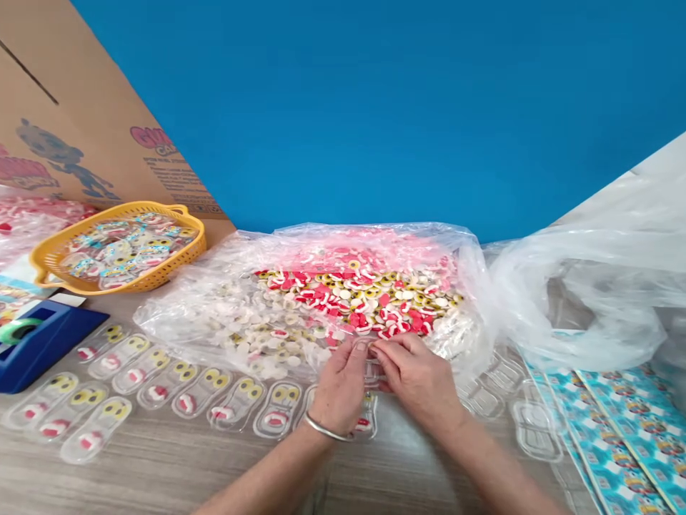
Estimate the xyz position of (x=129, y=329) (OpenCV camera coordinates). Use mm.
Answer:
(-363, 163, 394)

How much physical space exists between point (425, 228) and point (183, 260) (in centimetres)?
44.1

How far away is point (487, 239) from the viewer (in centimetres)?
63.9

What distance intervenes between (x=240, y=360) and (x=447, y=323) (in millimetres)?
341

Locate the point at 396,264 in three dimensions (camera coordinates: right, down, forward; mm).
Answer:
(99, 18, 410)

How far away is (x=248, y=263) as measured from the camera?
444 millimetres

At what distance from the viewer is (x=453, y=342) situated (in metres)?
0.349

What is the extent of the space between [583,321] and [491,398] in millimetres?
285

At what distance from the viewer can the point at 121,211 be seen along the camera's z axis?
18.64 inches

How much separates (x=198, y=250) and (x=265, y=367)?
1.020ft

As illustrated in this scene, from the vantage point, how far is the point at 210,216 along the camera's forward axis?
0.574 metres

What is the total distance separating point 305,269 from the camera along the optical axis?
1.404ft

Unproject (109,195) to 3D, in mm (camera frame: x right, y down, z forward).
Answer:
(-538, -189, 531)

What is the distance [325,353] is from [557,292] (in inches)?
19.94

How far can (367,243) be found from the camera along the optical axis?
15.97 inches

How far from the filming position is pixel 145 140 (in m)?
0.396

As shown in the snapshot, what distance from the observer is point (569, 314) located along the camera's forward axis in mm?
426

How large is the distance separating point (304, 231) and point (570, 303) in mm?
570
